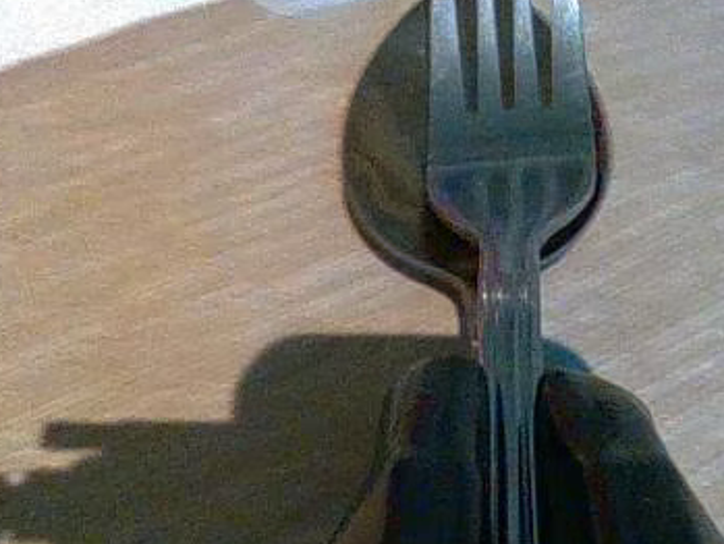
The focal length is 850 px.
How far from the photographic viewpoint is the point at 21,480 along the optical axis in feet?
0.373

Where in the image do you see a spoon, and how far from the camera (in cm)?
[388, 165], 14.5 cm

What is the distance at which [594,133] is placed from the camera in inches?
5.46

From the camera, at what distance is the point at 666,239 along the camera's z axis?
0.124 metres

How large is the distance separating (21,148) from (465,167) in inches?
3.26

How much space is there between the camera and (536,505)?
89 millimetres

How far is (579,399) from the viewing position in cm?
9.3

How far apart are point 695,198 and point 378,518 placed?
83 mm

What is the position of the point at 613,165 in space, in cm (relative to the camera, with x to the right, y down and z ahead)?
(4.1, -1.7, 13.5)

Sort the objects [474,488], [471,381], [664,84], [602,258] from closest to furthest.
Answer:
[474,488] < [471,381] < [602,258] < [664,84]

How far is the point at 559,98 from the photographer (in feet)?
0.465

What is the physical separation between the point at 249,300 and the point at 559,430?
0.186ft

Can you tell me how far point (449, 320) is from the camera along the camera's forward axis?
0.124 metres

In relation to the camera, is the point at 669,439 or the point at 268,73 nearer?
the point at 669,439

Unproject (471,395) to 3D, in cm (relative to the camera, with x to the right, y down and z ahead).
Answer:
(1.2, 1.4, 9.4)

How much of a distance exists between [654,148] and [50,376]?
10.0 cm

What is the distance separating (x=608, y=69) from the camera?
15.1 cm

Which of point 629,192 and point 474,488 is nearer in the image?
point 474,488

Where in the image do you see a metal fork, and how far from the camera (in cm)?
(511, 165), 13.6 cm
